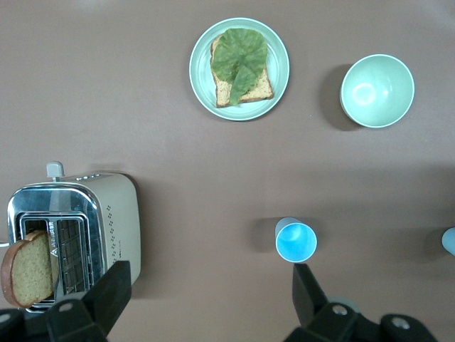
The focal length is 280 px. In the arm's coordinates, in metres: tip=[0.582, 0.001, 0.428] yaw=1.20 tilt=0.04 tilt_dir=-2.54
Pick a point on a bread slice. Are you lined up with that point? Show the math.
Bread slice: pixel (25, 270)
Going straight down, the gripper lands at: (232, 189)
Error right in the image ≈ -0.308 m
Error up in the image ≈ -0.093 m
Image right, in the arm's axes = (cos(yaw), sin(yaw)) = (cos(1.20), sin(1.20)) = (0.362, 0.932)
Image up, in the arm's axes = (-sin(yaw), cos(yaw)) = (-0.932, 0.362)
Move = error right × image right + error up × image up = -0.308 × (0.362, 0.932) + (-0.093) × (-0.932, 0.362) = (-0.025, -0.321) m
New position = tip + move = (0.582, 0.001) + (-0.025, -0.321) = (0.557, -0.320) m
Distance to move = √((-0.025)² + (-0.321)²) = 0.322 m
Lined up (within 0.02 m)? 0.322 ≥ 0.02, so no
